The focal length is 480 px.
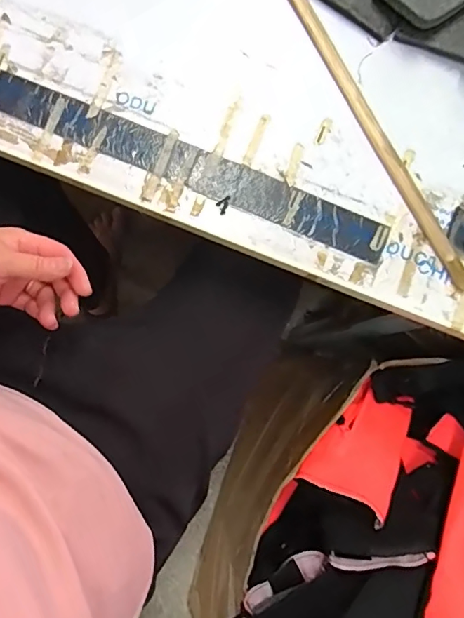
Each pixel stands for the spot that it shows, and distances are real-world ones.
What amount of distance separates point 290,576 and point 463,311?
1.100 ft

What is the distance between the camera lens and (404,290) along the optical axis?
1.522 feet

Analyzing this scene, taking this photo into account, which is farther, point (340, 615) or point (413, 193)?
point (340, 615)

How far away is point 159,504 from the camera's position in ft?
1.422

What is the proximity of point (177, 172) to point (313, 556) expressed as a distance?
1.439ft

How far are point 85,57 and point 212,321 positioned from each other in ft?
0.947

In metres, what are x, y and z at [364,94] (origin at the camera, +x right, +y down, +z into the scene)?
(0.121, -0.203, 0.482)

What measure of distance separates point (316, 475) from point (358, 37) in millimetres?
463

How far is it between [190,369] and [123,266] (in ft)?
1.930

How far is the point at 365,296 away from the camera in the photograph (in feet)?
1.512

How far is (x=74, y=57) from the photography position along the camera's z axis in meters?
0.453

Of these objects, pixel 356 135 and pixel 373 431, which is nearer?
pixel 356 135

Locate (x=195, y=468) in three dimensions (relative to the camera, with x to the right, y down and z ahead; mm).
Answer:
(-37, 152, 458)

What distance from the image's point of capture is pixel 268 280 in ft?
1.764

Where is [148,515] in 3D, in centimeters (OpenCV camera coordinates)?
(-7.7, 18.6, 42.6)

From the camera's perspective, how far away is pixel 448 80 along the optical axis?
0.501 m

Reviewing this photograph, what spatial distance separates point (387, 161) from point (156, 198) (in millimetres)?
219

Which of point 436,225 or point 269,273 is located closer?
point 436,225

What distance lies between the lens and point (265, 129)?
1.537 ft

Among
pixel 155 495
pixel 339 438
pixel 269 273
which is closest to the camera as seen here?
pixel 155 495

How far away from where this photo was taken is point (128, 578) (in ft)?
1.215

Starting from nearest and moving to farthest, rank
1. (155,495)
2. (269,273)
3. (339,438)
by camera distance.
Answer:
(155,495)
(269,273)
(339,438)

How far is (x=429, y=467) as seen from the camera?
2.102ft
